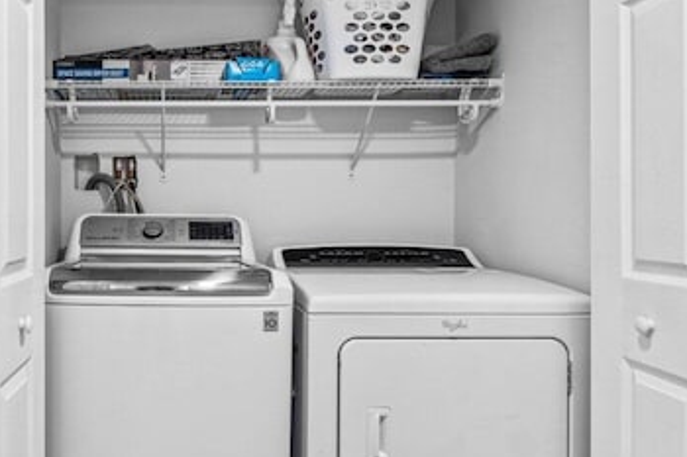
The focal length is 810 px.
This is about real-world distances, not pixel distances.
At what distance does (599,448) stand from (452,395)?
1.15 ft

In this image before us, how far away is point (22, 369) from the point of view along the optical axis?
65.0 inches

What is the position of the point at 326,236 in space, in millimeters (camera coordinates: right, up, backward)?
(-64, -29, -2952)

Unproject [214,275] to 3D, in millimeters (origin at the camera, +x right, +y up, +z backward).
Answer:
(-330, -121, -2060)

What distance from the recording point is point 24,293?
166 centimetres

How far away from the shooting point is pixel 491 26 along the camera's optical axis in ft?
9.16

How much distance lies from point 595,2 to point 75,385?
1.54 m

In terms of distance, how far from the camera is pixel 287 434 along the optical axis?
2.08 metres

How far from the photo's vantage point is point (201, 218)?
2.55 meters

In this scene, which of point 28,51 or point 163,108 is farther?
point 163,108

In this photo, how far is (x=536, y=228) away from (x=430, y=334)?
24.5 inches

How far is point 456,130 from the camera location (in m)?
3.03

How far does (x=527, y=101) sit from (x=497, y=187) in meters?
0.30

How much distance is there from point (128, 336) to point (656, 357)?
1.19 m

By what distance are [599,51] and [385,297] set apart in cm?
75

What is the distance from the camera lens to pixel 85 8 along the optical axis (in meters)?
2.82

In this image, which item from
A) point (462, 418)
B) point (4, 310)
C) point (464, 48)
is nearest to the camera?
point (4, 310)

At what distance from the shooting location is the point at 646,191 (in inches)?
69.6

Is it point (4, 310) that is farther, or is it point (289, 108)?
point (289, 108)

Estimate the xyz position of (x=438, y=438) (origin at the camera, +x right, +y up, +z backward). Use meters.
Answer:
(0.23, -0.53, -2.07)

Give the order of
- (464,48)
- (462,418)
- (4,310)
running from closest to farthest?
1. (4,310)
2. (462,418)
3. (464,48)

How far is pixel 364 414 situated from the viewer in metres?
2.04

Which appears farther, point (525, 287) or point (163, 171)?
point (163, 171)
